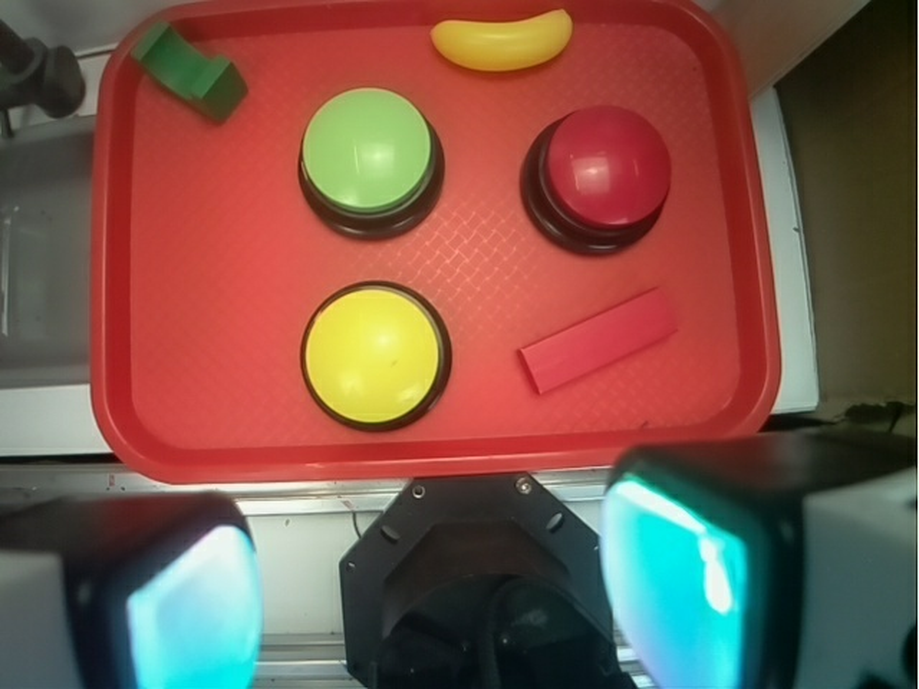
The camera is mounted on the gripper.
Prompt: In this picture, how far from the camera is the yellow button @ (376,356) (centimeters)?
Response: Approximately 24.6 cm.

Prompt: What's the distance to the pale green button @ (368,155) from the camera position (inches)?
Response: Maybe 9.9 in.

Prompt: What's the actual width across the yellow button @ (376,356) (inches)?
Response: 2.8 in wide.

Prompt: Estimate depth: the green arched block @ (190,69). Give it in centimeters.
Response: 26.7 cm from the camera.

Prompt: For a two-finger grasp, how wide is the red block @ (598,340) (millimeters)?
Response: About 29 mm across.

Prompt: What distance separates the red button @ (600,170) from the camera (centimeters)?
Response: About 24.9 cm from the camera.

